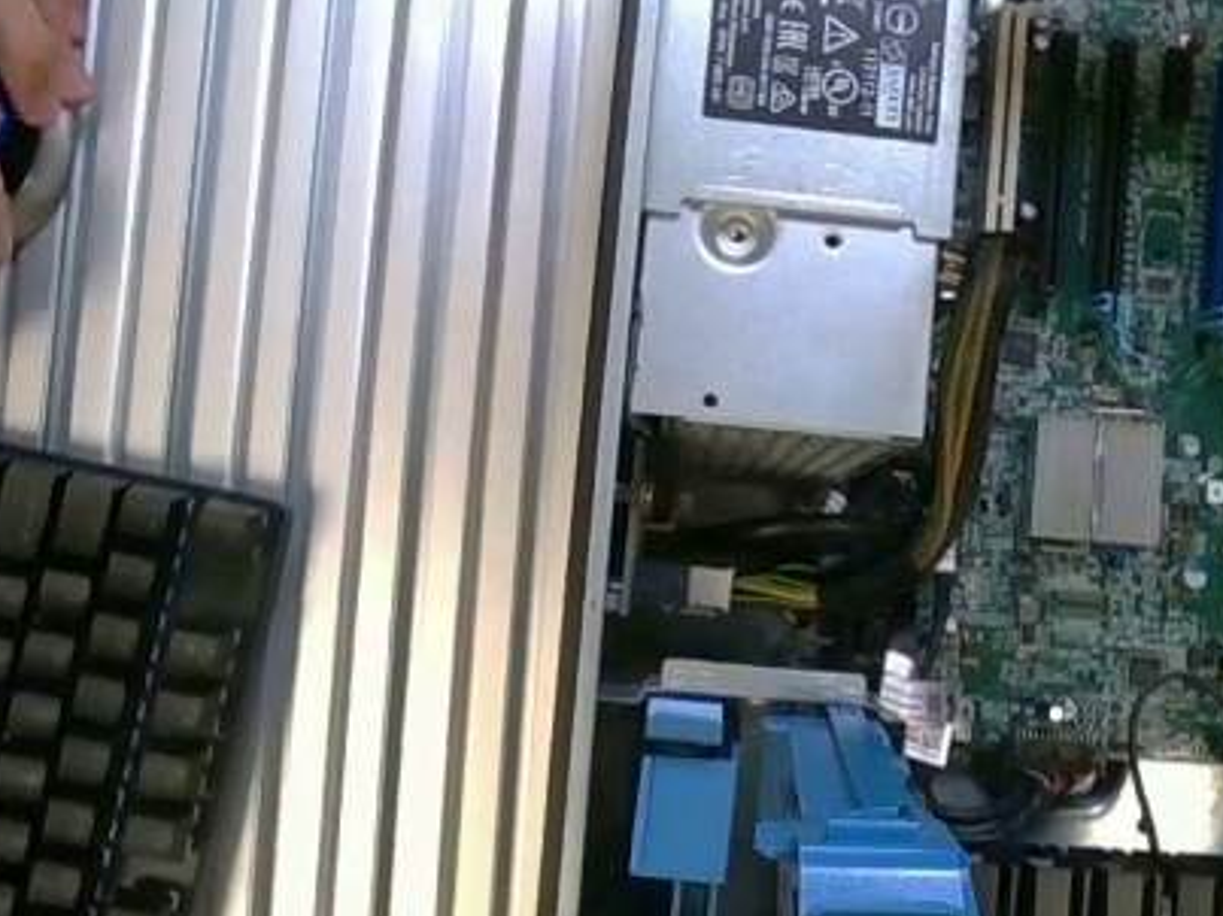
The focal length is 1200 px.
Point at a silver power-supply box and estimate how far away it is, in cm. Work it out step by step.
Pixel: (799, 171)
Edge pixels: (651, 110), (957, 133)
Span in pixels = sqrt((957 - 651)^2 + (133 - 110)^2) = 307 px
Physical span ≈ 6.4 cm
Depth = focal length * physical span / span in pixels = 1200 * 6.4 / 307 = 25.0 cm
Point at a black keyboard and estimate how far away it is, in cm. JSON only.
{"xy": [25, 708], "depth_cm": 35.7}
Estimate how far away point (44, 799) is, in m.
0.358
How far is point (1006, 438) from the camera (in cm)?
39.9
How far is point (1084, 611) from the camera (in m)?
0.399
